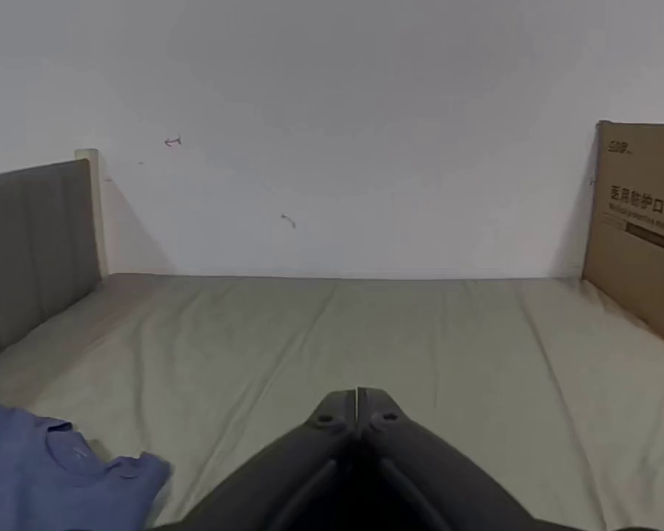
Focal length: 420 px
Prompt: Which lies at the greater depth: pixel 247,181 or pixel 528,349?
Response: pixel 247,181

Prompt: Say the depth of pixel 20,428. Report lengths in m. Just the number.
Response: 0.479

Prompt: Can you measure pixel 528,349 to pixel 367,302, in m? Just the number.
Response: 0.402

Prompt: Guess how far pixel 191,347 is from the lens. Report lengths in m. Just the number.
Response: 0.791

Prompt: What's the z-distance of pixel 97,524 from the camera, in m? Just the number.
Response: 0.375

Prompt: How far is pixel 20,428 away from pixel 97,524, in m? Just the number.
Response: 0.223

